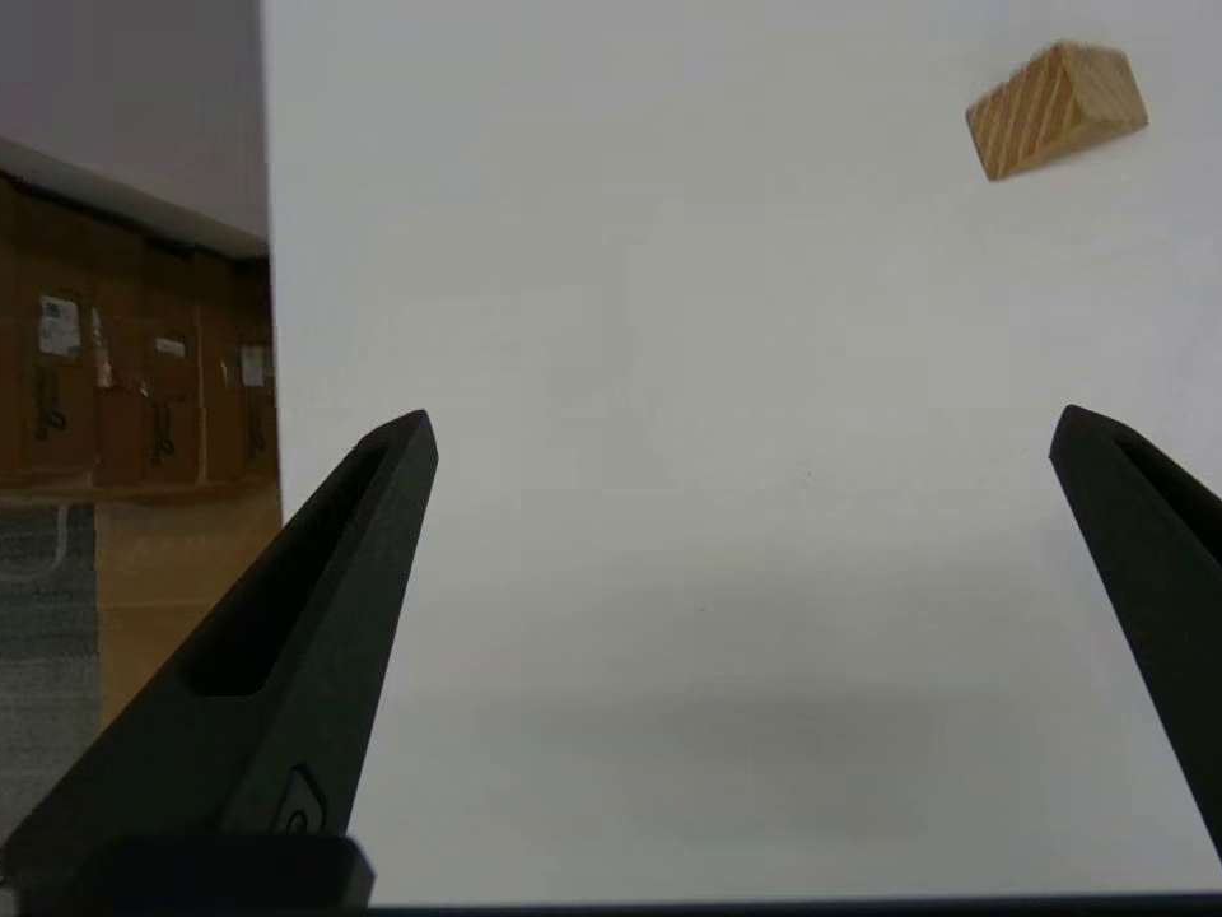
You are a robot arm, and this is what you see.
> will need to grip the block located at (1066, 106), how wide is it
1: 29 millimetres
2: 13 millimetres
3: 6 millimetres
1
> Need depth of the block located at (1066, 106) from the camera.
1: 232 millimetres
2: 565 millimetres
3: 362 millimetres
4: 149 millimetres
1
